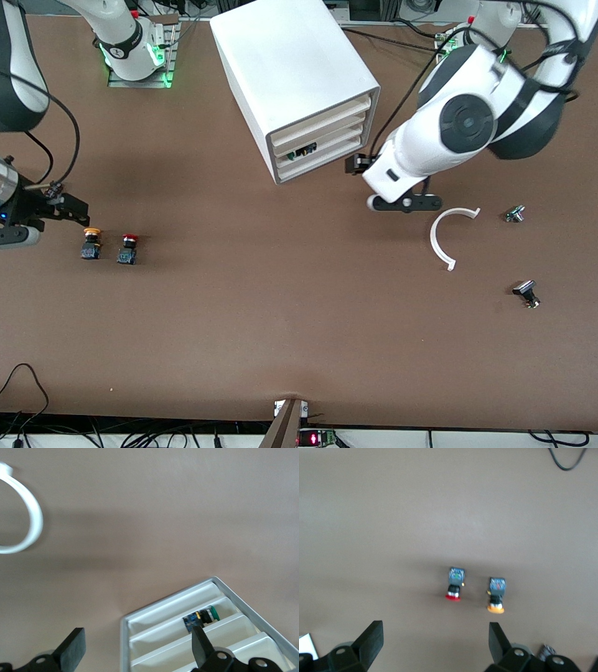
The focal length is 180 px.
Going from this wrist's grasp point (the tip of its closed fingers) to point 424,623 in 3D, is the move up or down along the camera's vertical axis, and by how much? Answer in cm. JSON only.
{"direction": "down", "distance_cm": 10.3}

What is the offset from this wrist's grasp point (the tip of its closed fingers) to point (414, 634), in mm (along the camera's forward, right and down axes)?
(311, -82, 135)

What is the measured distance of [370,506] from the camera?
44.9cm

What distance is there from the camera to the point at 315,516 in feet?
1.523

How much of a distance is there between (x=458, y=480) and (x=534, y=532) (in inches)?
8.50

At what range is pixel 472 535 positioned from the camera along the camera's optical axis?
1.432 ft

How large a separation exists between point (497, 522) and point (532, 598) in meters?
0.203

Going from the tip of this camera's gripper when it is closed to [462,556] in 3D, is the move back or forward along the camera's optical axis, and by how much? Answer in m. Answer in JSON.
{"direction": "forward", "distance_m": 0.280}

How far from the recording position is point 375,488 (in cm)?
44.3

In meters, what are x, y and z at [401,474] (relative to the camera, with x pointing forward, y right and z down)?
(0.435, -0.118, -0.209)

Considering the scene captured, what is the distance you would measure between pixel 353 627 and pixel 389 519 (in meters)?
0.310

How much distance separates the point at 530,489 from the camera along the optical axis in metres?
0.414

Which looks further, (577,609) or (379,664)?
(379,664)

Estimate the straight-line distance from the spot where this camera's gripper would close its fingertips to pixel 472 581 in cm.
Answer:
29.2

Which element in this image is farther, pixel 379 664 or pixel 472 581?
pixel 379 664

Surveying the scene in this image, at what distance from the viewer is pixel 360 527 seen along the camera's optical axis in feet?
1.499

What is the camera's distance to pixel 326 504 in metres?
0.458

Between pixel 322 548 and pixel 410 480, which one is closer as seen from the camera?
pixel 410 480

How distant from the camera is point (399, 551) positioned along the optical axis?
0.455 metres

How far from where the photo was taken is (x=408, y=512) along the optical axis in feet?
1.453

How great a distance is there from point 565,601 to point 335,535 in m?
0.600

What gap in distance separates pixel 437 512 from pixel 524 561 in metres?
0.242

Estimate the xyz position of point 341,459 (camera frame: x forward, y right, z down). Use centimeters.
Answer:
(44.3, -26.7, -25.1)

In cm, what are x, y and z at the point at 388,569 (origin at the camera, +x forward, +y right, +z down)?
(46.2, -15.7, 2.1)

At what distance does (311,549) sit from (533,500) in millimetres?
573
